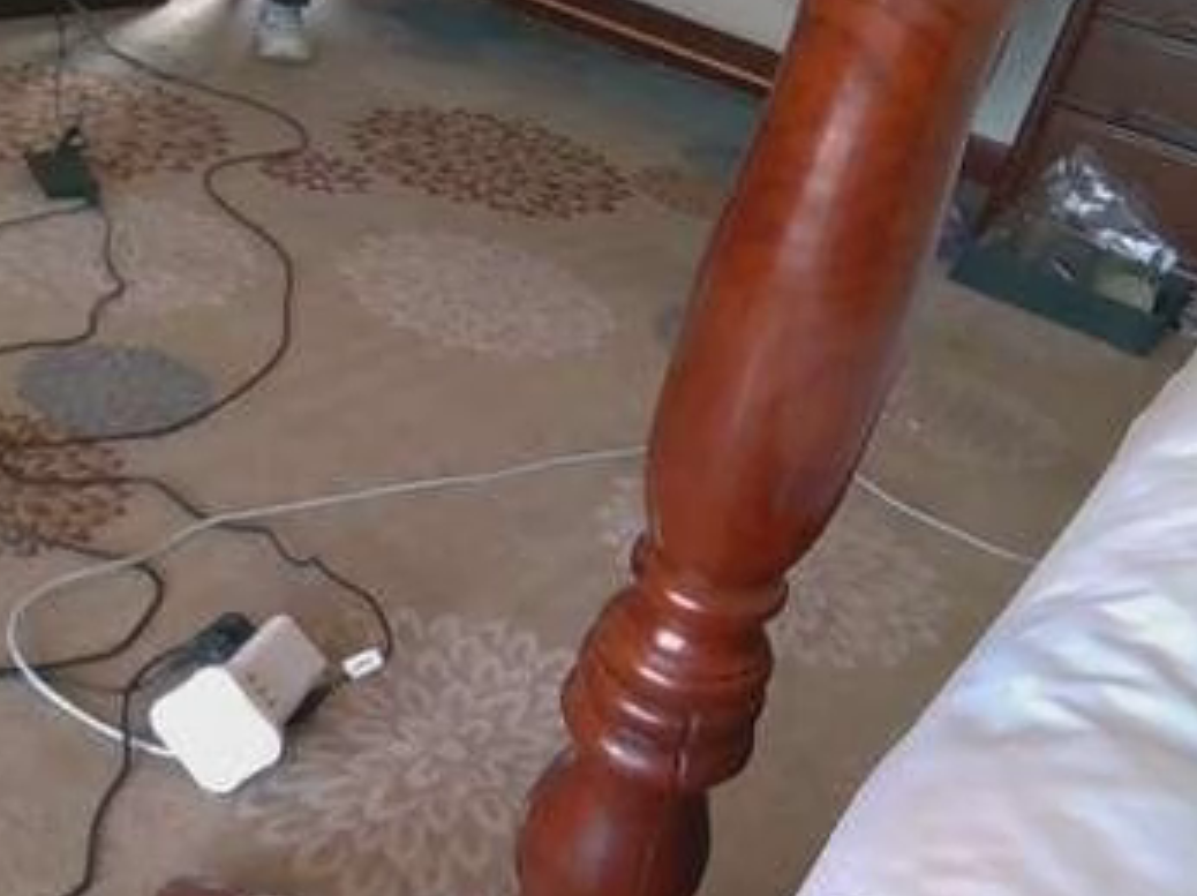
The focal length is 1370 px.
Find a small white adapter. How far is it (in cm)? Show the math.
Location: (223, 717)
Edge pixels: (216, 664), (282, 753)
Size in pixels = sqrt((282 - 216)^2 + (753 - 664)^2) = 111 px
True size ≈ 9.7 cm
Depth = focal length * true size / size in pixels = 1370 * 9.7 / 111 = 119.7 cm
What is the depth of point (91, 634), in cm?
137.5
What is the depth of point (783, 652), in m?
1.581
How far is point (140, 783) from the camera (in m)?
1.227
